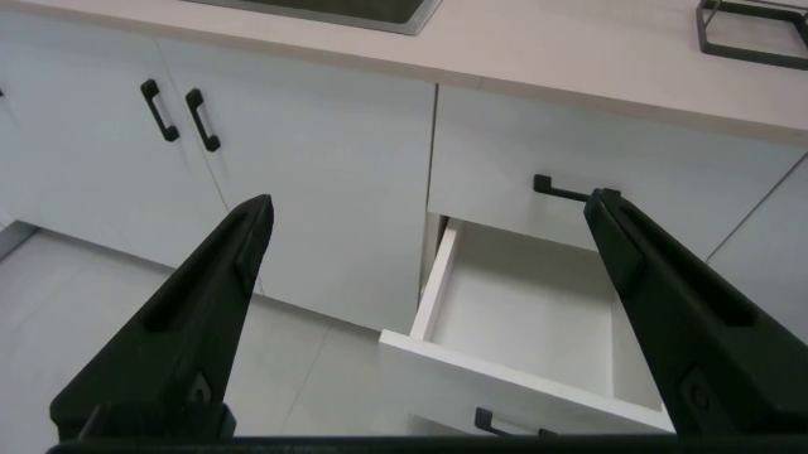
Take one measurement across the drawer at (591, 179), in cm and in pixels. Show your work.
Actual size ≈ 37.7 cm
Endpoints: (433, 151), (751, 209)
Size in pixels = √((751 − 433)² + (209 − 151)²) = 323 px
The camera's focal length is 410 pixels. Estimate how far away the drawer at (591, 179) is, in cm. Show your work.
Distance from the camera = focal length × actual size ÷ size in pixels = 410 × 37.7 ÷ 323 = 47.9 cm
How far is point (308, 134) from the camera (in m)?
0.587
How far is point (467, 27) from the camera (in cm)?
52.7
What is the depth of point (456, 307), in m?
0.721
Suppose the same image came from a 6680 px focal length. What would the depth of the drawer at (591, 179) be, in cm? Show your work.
Distance from the camera = focal length × actual size ÷ size in pixels = 6680 × 37.7 ÷ 323 = 779.7 cm
